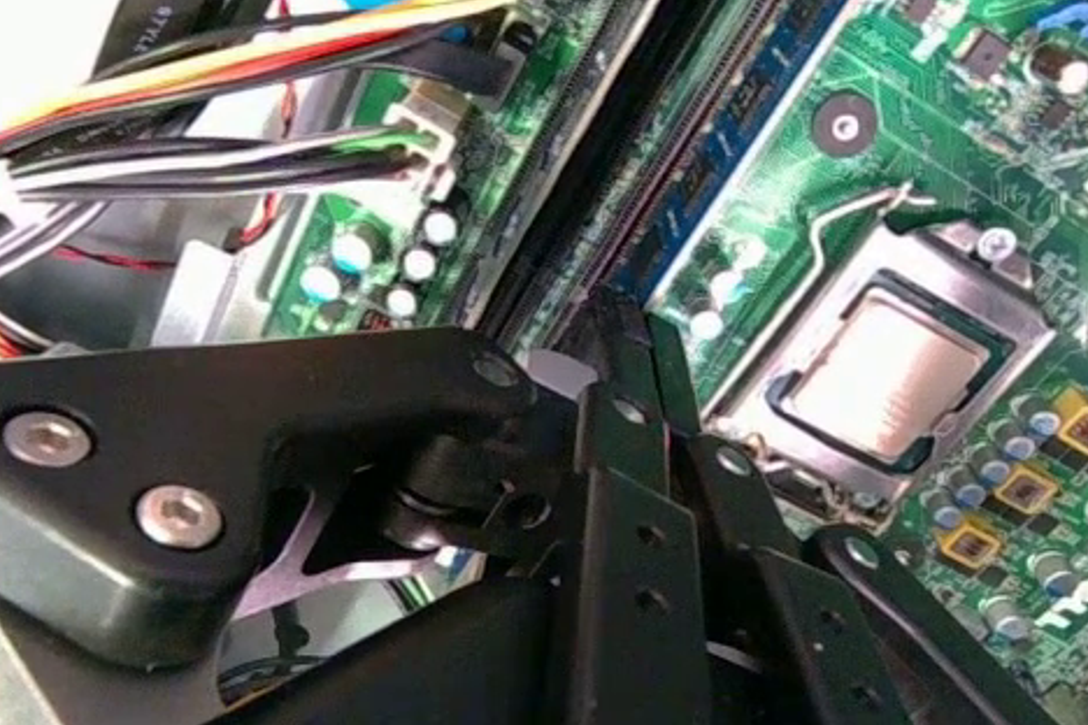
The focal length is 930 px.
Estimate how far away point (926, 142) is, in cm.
16.9
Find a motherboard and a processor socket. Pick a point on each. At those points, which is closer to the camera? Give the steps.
Motherboard: pixel (898, 124), depth ≈ 16.8 cm
Processor socket: pixel (872, 372), depth ≈ 18.9 cm
Compare the depths: 16.8 < 18.9
Closer: motherboard
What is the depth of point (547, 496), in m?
0.11
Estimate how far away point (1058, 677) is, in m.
0.24
